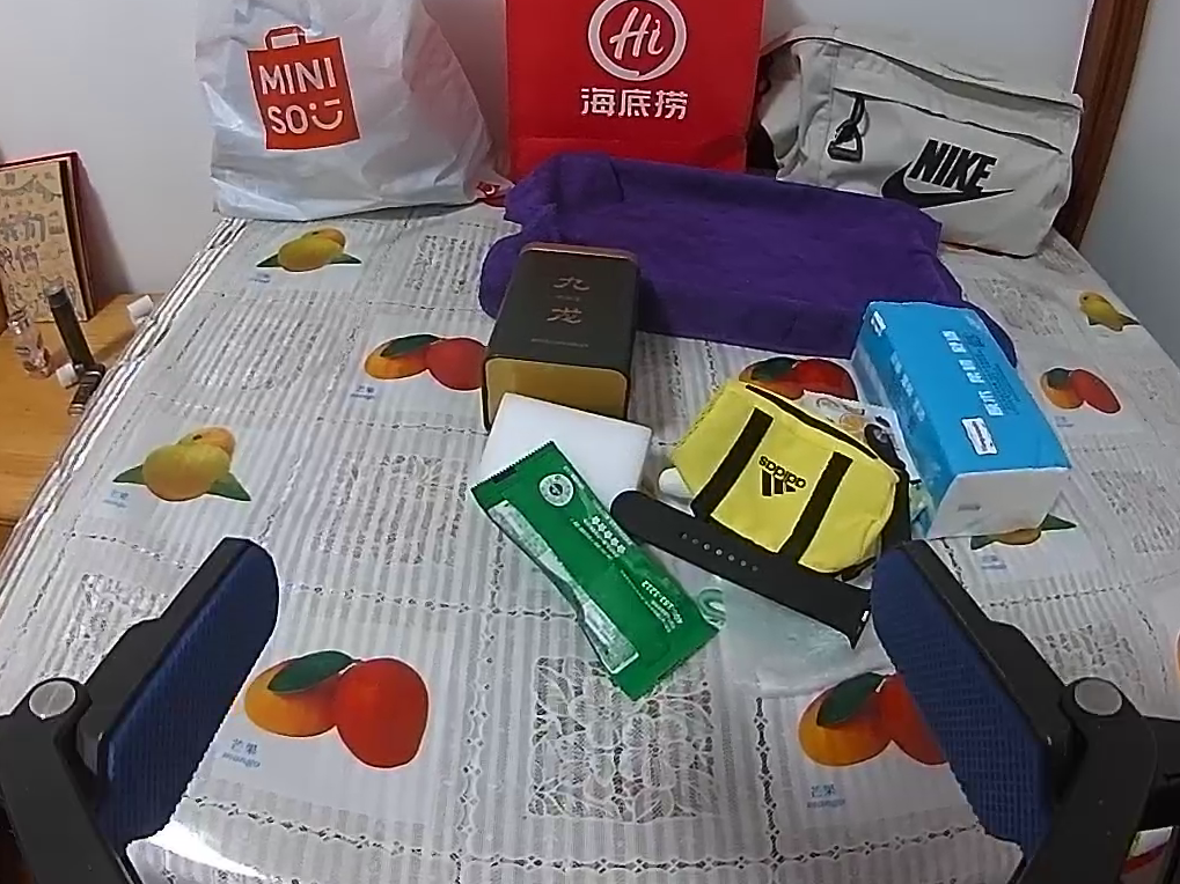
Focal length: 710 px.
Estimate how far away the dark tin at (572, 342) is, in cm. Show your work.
Actual size ≈ 7.8 cm
Edge pixels: (491, 334), (632, 349)
Size in the image = sqrt((632 - 491)^2 + (349 - 334)^2) = 142 px
Distance from the camera = focal length * actual size / size in the image = 710 * 7.8 / 142 = 39.0 cm
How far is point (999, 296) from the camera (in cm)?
56.9
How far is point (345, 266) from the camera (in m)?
0.545
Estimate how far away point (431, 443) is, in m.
0.404
